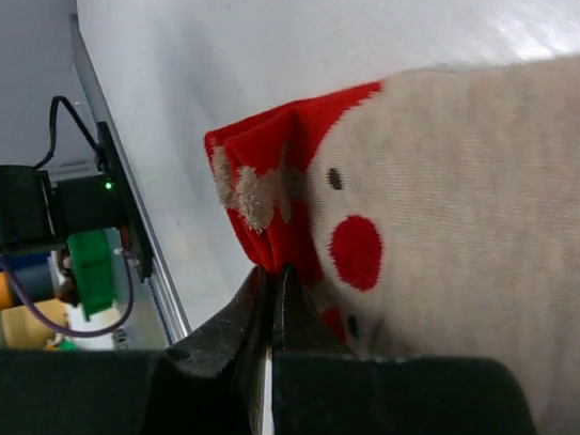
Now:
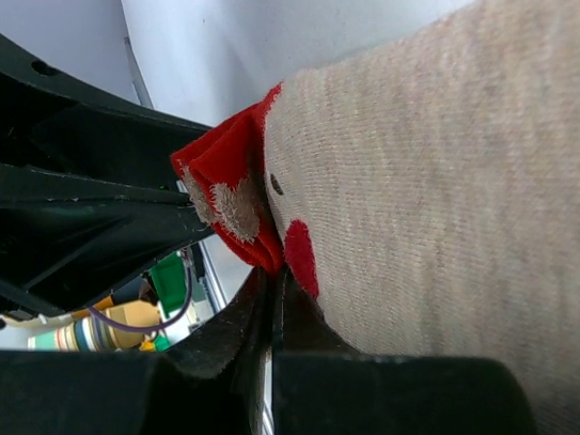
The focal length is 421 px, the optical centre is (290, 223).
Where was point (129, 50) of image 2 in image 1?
[75, 28]
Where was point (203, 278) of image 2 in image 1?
[149, 278]
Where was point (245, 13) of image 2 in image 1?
[316, 2]
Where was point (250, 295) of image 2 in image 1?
on the gripper
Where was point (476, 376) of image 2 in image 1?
on the gripper
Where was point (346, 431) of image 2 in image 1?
on the gripper
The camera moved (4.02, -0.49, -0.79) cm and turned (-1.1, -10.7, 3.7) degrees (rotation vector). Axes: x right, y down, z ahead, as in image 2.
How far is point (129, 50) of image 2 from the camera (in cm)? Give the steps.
Same point in image 1: (75, 28)
Lens distortion: small
Corrected for the turn = (75, 28) rotated by (1.1, 10.7, -3.7) degrees = (154, 44)
Shift in x = 154 − 129 = 25 px
Pixels from centre = 154 − 290 = -136 px
Depth = (focal length × move right − pixels from centre × move ahead) ÷ shift = (421 × 4.02 − (-136) × (-0.79)) ÷ 25 = (1692.42 − 107.44) ÷ 25 = 1584.98 ÷ 25 = 63.4 cm
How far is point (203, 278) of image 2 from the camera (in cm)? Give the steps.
Same point in image 1: (149, 278)
Lens distortion: small
Corrected for the turn = (149, 278) rotated by (1.1, 10.7, -3.7) degrees = (236, 274)
Shift in x = 236 − 203 = 33 px
Pixels from centre = 236 − 290 = -54 px
Depth = (focal length × move right − pixels from centre × move ahead) ÷ shift = (421 × 4.02 − (-54) × (-0.79)) ÷ 33 = (1692.42 − 42.66) ÷ 33 = 1649.76 ÷ 33 = 50.0 cm
